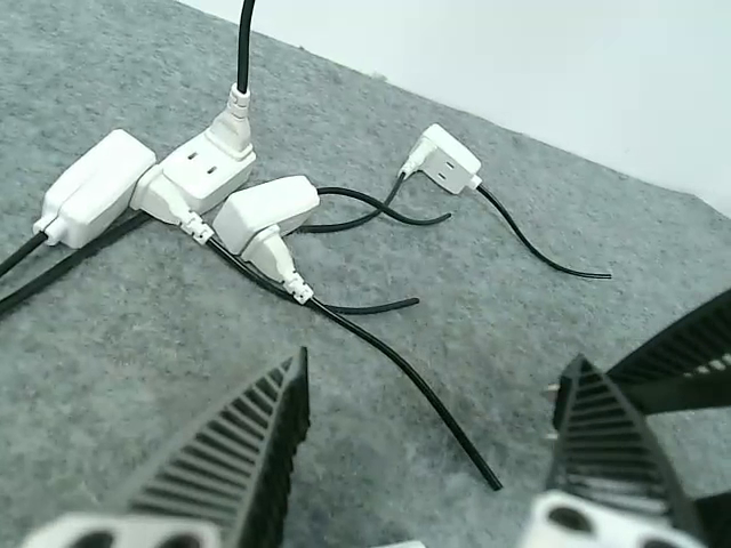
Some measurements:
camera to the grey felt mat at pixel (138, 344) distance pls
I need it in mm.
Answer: The camera is 207 millimetres from the grey felt mat at pixel (138, 344).
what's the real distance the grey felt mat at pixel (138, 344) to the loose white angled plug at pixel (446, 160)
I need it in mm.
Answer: Around 257 millimetres.
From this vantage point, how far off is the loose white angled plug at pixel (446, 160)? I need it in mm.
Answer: 381 millimetres or so.
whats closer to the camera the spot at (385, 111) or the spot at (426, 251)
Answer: It looks like the spot at (426, 251) is nearer.
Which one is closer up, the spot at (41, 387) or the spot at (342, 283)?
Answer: That would be the spot at (41, 387).
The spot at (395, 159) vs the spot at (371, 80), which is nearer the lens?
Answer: Should be the spot at (395, 159).
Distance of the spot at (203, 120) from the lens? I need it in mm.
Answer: 314 millimetres or so.
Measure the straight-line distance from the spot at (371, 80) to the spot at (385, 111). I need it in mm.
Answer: Approximately 42 millimetres.
